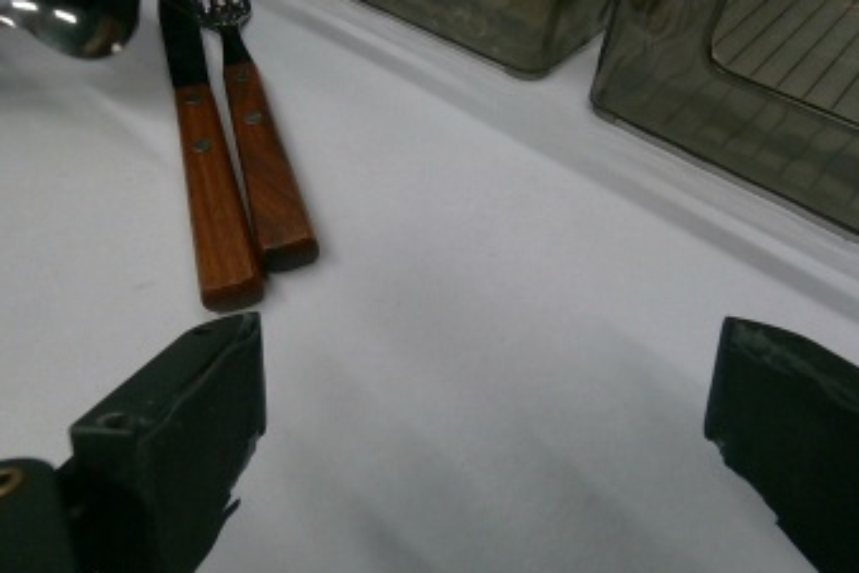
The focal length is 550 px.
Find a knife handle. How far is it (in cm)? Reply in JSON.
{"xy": [226, 254], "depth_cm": 14.7}
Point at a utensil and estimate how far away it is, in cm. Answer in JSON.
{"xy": [84, 26], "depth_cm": 18.3}
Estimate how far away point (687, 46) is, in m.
0.163
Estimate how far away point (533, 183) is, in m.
0.178
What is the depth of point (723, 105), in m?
0.167
